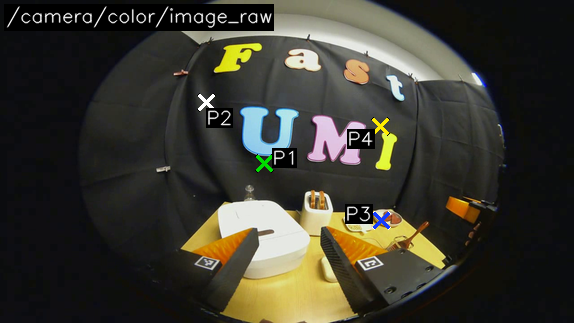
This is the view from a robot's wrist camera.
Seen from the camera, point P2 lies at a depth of 70.0 cm.
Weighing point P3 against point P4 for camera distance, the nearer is point P3.
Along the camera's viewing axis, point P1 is 82.0 cm out.
